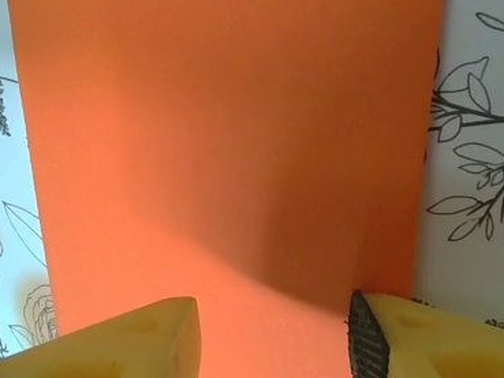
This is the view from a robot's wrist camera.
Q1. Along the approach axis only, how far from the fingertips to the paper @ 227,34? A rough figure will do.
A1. 2 centimetres.

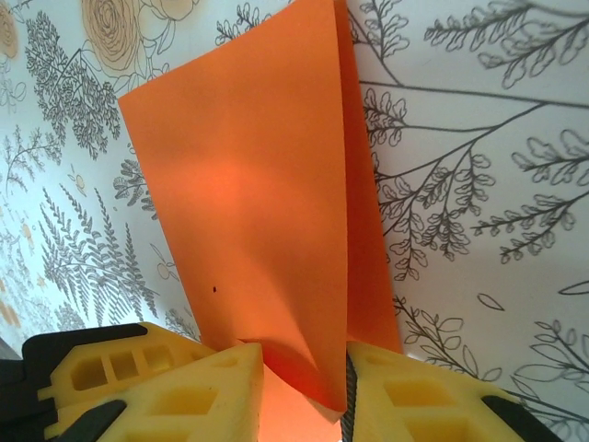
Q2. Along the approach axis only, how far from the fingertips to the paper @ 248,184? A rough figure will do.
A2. 3 centimetres.

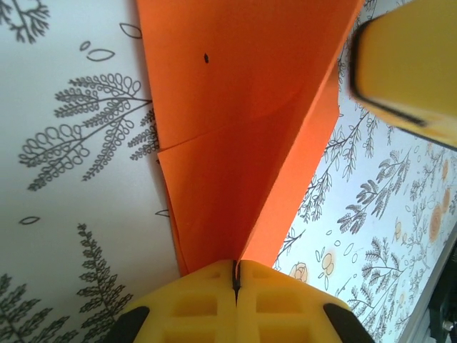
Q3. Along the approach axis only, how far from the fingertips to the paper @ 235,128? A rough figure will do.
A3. 2 centimetres.

